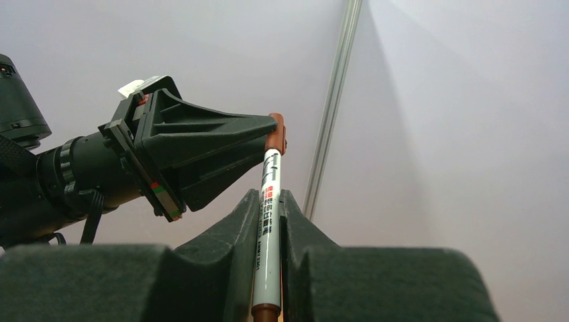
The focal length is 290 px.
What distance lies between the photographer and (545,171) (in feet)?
1.763

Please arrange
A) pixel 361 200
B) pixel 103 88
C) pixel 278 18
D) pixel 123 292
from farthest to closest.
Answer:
pixel 361 200 → pixel 278 18 → pixel 103 88 → pixel 123 292

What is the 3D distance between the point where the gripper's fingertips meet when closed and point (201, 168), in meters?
0.065

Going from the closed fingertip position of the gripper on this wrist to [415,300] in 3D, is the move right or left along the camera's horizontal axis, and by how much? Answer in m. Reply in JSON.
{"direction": "right", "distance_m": 0.020}

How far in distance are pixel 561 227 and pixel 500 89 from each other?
282mm

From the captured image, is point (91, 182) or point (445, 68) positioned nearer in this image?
point (91, 182)

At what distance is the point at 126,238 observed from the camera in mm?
608

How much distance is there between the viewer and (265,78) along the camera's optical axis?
738 mm

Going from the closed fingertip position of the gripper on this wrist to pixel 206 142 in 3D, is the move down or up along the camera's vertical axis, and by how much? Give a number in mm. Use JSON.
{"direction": "up", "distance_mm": 30}

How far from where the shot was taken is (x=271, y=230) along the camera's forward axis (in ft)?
0.382

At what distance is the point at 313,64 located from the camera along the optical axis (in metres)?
0.832

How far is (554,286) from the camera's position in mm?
526

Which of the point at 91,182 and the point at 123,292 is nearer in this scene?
the point at 123,292

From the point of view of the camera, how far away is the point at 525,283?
1.824ft

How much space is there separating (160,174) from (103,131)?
40mm

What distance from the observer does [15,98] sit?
0.189m

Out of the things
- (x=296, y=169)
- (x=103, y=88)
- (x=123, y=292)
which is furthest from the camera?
(x=296, y=169)

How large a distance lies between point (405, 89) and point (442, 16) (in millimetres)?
180

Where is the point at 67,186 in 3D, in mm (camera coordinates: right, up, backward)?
(-141, -18, -187)

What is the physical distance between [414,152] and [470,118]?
143 mm

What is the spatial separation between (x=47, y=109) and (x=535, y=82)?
2.892 ft

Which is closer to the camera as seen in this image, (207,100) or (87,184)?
(87,184)

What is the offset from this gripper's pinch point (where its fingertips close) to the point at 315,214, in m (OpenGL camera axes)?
(0.116, -0.162, -0.803)

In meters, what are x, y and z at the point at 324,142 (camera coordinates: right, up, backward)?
(0.135, 0.053, -0.912)

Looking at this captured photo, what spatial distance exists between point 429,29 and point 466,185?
381 mm

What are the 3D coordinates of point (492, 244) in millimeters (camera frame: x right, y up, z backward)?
(440, -178, -596)

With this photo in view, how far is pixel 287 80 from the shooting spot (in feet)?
2.574
